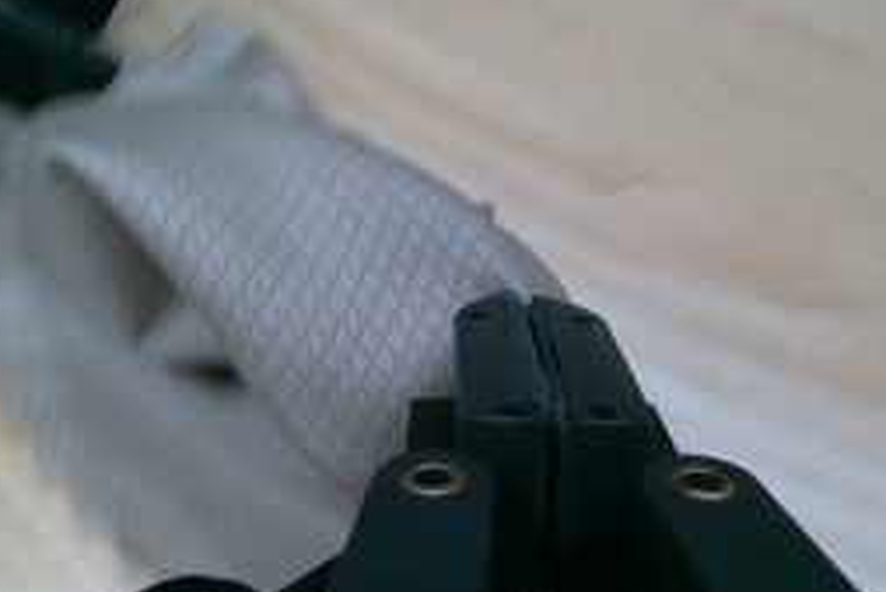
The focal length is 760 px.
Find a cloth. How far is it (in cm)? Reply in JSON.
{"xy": [159, 236], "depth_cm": 12.3}
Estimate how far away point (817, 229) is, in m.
0.167
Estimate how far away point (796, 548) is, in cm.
6.3
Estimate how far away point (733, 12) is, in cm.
20.6
